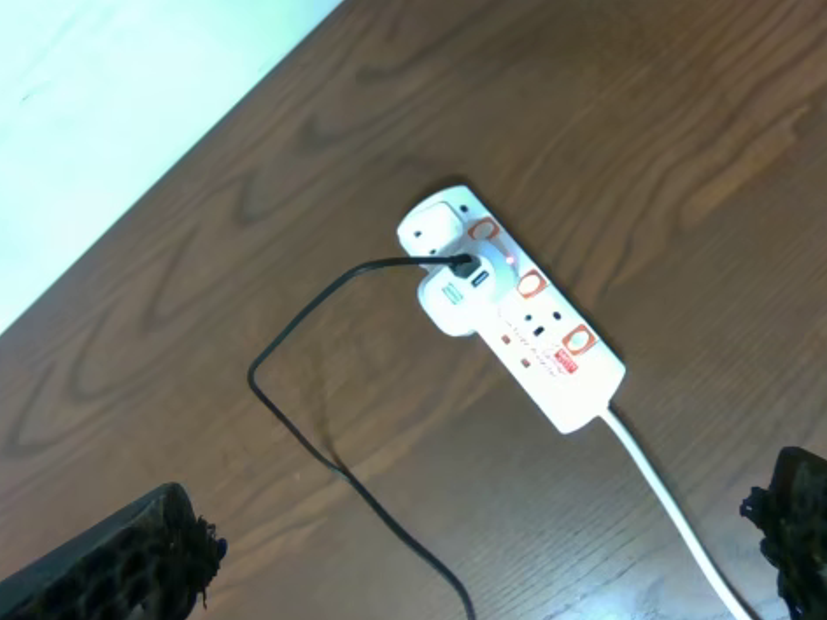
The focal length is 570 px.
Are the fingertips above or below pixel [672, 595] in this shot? above
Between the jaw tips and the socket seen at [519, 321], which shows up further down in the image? the jaw tips
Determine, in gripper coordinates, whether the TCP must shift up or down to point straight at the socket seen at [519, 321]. down
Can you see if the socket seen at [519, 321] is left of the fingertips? no
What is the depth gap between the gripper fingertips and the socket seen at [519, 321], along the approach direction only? 31.3 centimeters
